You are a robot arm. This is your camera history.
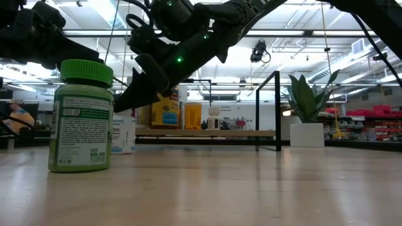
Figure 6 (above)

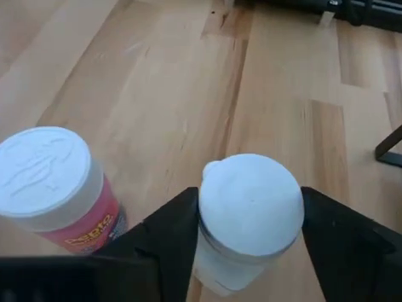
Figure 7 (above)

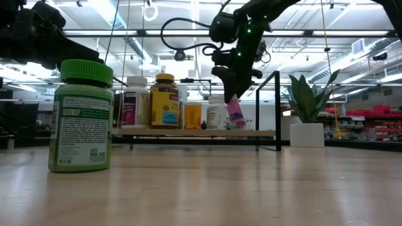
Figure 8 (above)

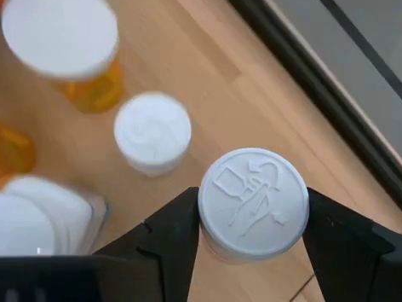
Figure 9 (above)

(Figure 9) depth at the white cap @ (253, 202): 9 centimetres.
